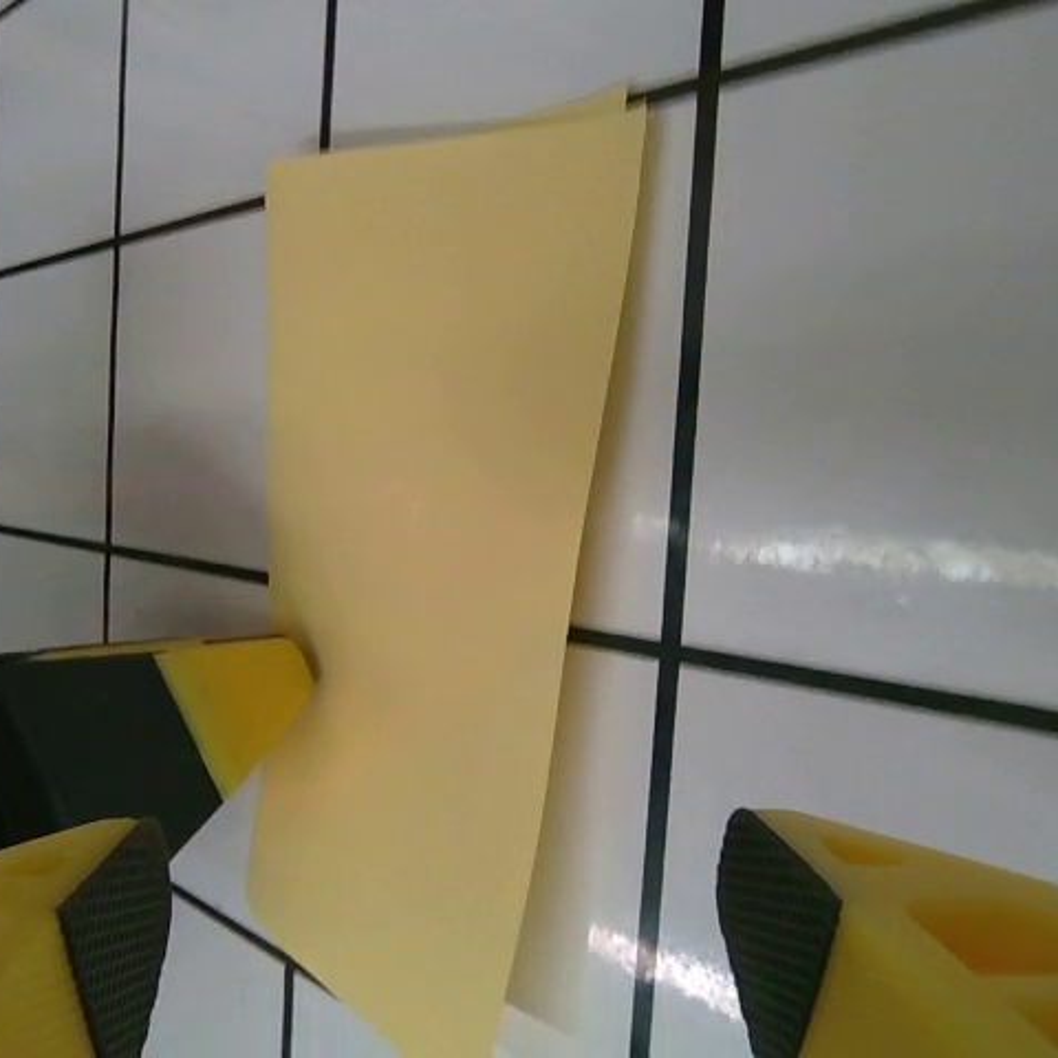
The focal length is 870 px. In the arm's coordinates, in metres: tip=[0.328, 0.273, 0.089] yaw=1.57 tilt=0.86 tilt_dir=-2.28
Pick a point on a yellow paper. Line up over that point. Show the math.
Yellow paper: pixel (448, 276)
Where the gripper would land: (734, 751)
Error right in the image ≈ -0.058 m
Error up in the image ≈ 0.097 m
Image right, in the arm's axes = (cos(yaw), sin(yaw)) = (cos(1.57), sin(1.57)) = (0.001, 1.000)
Image up, in the arm's axes = (-sin(yaw), cos(yaw)) = (-1.000, 0.001)
Move = error right × image right + error up × image up = -0.058 × (0.001, 1.000) + 0.097 × (-1.000, 0.001) = (-0.097, -0.058) m
New position = tip + move = (0.328, 0.273) + (-0.097, -0.058) = (0.231, 0.215) m
Distance to move = √((-0.097)² + (-0.058)²) = 0.113 m
Already lined up (within 0.02 m)? 0.113 ≥ 0.02, so no
